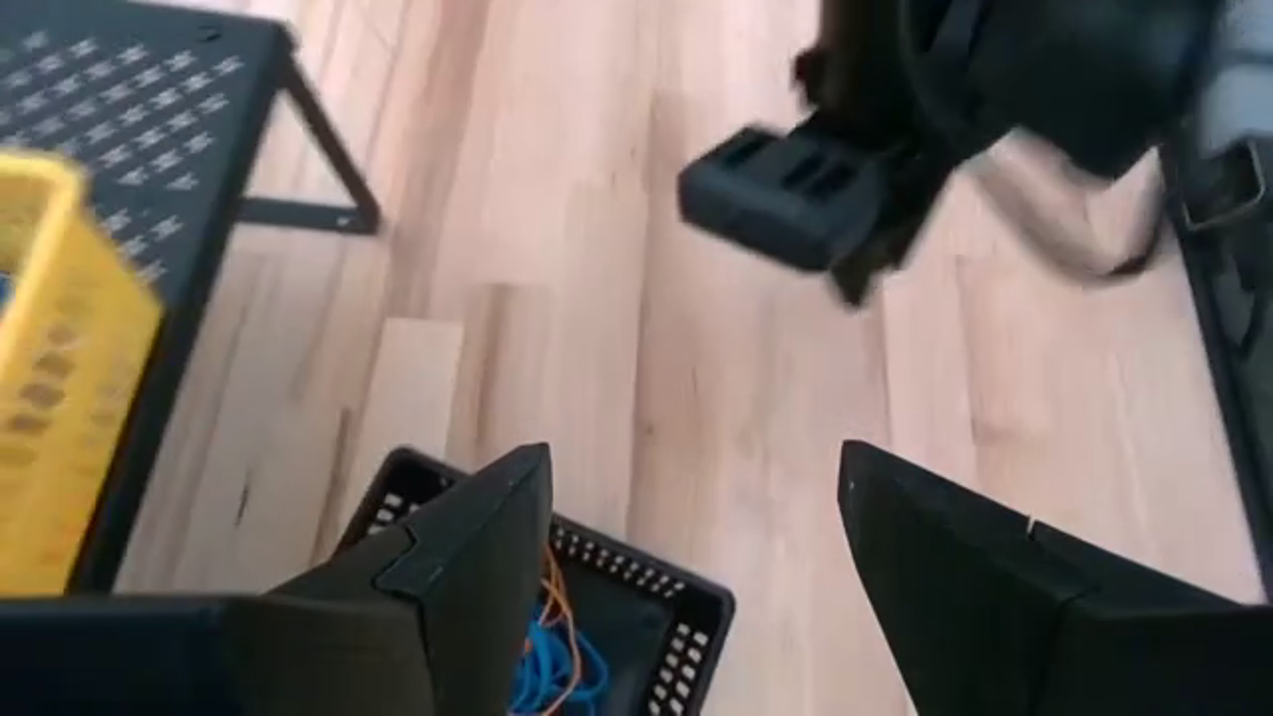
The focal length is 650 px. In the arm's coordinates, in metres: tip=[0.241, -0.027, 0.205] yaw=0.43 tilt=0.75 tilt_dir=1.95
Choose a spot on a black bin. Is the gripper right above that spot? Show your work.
Black bin: pixel (595, 609)
Spot straight below the gripper: (650, 568)
Gap right in the picture ≈ -0.023 m
Gap up in the picture ≈ -0.014 m
Picture right, in the arm's axes = (cos(yaw), sin(yaw)) = (cos(0.43), sin(0.43)) = (0.909, 0.417)
Picture up, in the arm's axes = (-sin(yaw), cos(yaw)) = (-0.417, 0.909)
Move = gap right × picture right + gap up × picture up = -0.023 × (0.909, 0.417) + (-0.014) × (-0.417, 0.909) = (-0.015, -0.022) m
Target = tip + move = (0.241, -0.027) + (-0.015, -0.022) = (0.226, -0.049) m
Length of the move = √((-0.015)² + (-0.022)²) = 0.027 m
Lined up (within 0.02 m)? 0.027 ≥ 0.02, so no
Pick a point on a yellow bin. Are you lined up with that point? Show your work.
Yellow bin: pixel (56, 378)
Spot straight below the gripper: (650, 568)
Gap right in the picture ≈ -0.146 m
Gap up in the picture ≈ 0.030 m
Picture right, in the arm's axes = (cos(yaw), sin(yaw)) = (cos(0.43), sin(0.43)) = (0.909, 0.417)
Picture up, in the arm's axes = (-sin(yaw), cos(yaw)) = (-0.417, 0.909)
Move = gap right × picture right + gap up × picture up = -0.146 × (0.909, 0.417) + 0.030 × (-0.417, 0.909) = (-0.145, -0.034) m
Target = tip + move = (0.241, -0.027) + (-0.145, -0.034) = (0.096, -0.061) m
Length of the move = √((-0.145)² + (-0.034)²) = 0.149 m
Lined up (within 0.02 m)? 0.149 ≥ 0.02, so no
